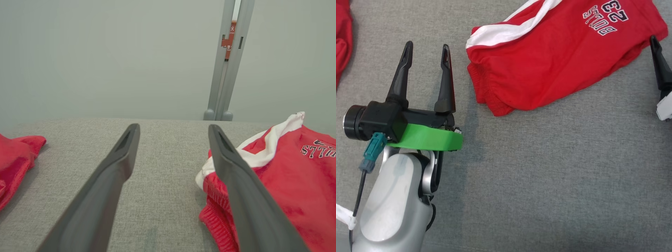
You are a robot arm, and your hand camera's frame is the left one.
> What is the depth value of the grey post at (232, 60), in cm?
54.6 cm
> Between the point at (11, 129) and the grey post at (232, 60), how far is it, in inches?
23.5 in
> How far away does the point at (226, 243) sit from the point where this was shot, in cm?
13.7 cm
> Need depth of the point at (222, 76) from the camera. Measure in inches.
22.9 in
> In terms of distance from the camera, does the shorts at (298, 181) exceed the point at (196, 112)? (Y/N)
N
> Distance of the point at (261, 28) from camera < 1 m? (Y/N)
Y
